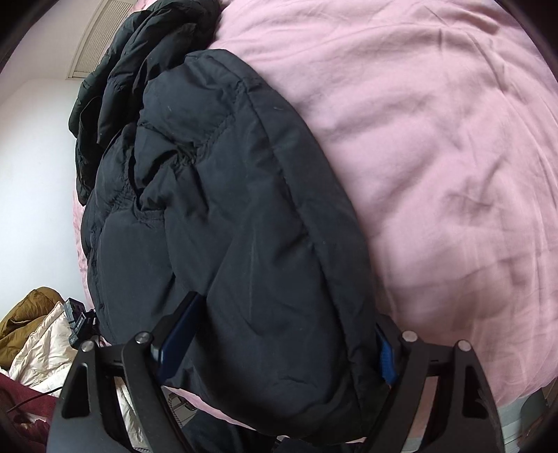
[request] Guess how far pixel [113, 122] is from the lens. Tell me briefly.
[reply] The range from the camera to pixel [113, 122] is 20.2 cm.
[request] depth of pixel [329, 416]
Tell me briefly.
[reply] Seen from the camera, pixel [329, 416] lies at a depth of 6.6 cm.
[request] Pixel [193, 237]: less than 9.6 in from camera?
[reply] yes
